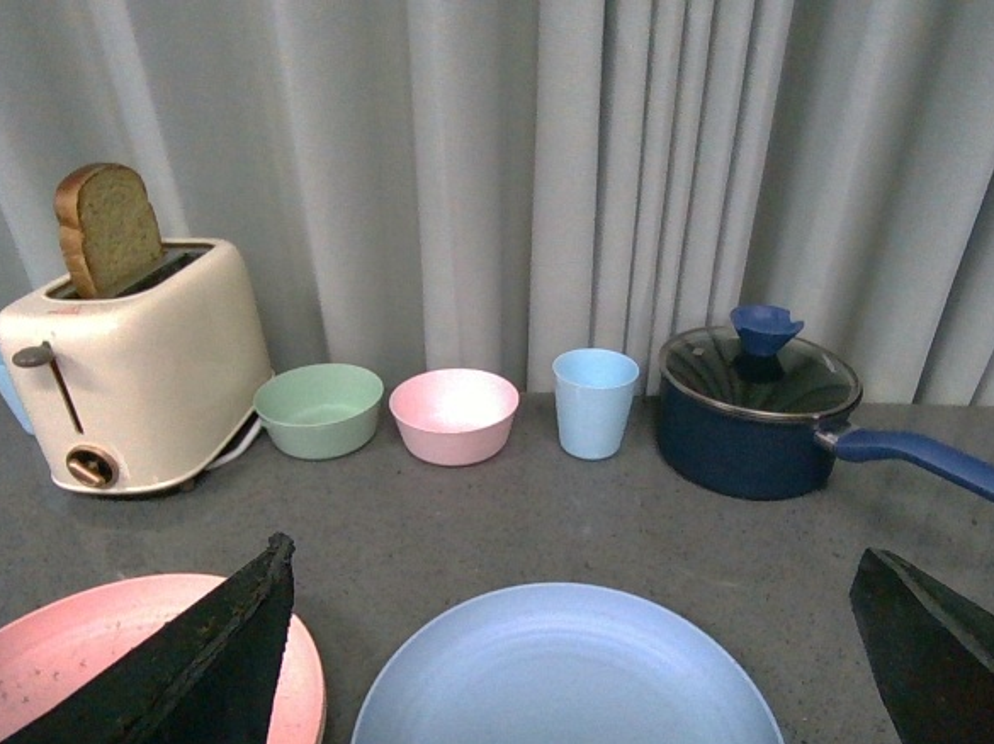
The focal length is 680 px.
In its own frame, the gripper should go toward the light blue plate at (571, 715) by 0.025 meters to the right and 0.270 meters down.
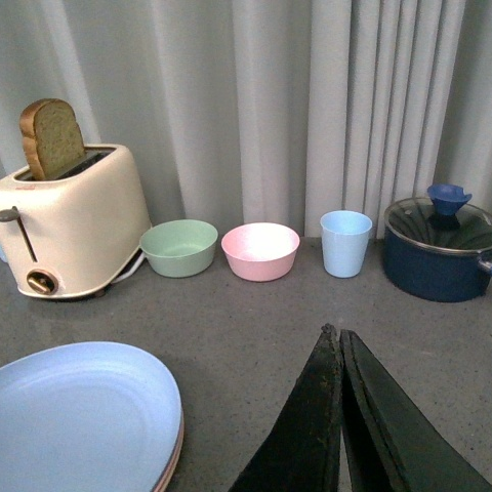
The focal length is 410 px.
In its own frame, the gripper should go toward the light blue plate at (64, 415) by 0.225 meters to the left and 0.254 meters down.
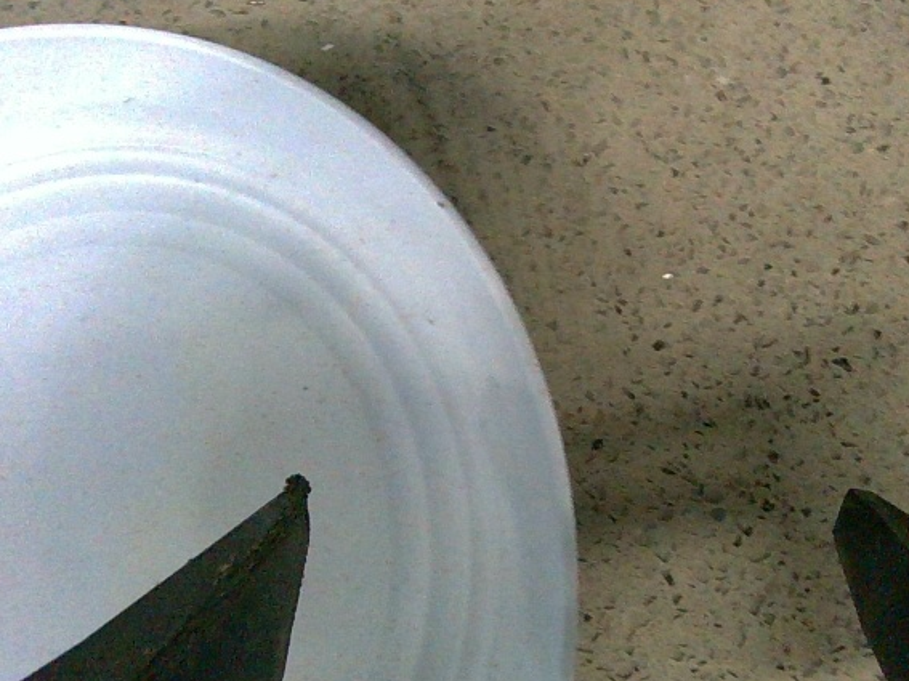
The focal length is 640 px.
In its own frame, the gripper should go toward the light blue plate at (242, 374) by 0.066 meters to the left and 0.000 meters up.
